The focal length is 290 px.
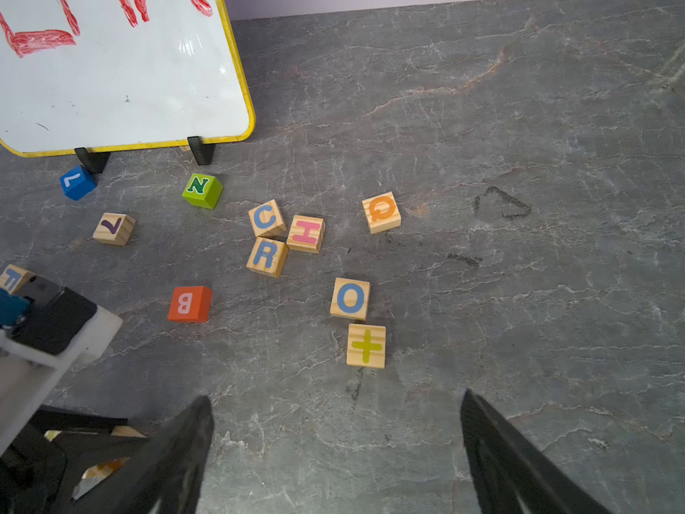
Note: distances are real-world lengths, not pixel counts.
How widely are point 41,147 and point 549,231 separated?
57.5 centimetres

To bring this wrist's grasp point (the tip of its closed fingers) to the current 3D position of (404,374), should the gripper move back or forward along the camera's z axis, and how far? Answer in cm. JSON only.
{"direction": "forward", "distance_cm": 13.5}

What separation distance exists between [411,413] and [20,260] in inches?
17.69

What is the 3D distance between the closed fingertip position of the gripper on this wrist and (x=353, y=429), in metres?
0.15

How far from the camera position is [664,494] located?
19.0cm

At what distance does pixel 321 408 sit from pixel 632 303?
0.26 m

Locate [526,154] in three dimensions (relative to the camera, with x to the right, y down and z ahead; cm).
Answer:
(18.3, -9.5, 28.9)

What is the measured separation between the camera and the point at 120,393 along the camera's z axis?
252 millimetres

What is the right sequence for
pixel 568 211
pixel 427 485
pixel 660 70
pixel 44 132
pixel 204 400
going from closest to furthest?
pixel 204 400 < pixel 427 485 < pixel 568 211 < pixel 660 70 < pixel 44 132

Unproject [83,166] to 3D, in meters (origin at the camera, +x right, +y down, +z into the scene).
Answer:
(-0.323, -0.105, 0.347)

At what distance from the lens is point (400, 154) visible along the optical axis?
307 millimetres

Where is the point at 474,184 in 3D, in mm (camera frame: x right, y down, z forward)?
(129, -66, 284)

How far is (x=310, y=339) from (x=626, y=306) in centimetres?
25.1

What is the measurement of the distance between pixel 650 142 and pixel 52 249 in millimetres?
634

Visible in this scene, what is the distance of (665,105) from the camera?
0.29 metres

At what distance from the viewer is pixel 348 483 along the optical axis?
0.21 metres

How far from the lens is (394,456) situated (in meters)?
0.21

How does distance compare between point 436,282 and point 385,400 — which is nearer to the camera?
point 385,400

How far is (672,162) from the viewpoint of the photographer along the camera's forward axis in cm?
26.8

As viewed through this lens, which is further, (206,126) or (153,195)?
(153,195)

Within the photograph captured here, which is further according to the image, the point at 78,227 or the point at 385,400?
the point at 78,227

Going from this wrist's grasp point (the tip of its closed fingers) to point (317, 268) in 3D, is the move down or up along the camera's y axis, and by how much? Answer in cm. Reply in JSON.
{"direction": "up", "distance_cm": 3.9}

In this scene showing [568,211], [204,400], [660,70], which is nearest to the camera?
[204,400]

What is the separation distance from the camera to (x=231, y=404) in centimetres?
23.8

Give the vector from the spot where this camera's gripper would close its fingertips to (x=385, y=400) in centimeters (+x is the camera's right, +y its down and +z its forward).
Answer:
(3.5, 5.5, 13.0)

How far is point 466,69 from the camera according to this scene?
1.116ft

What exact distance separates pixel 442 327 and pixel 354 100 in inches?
10.28
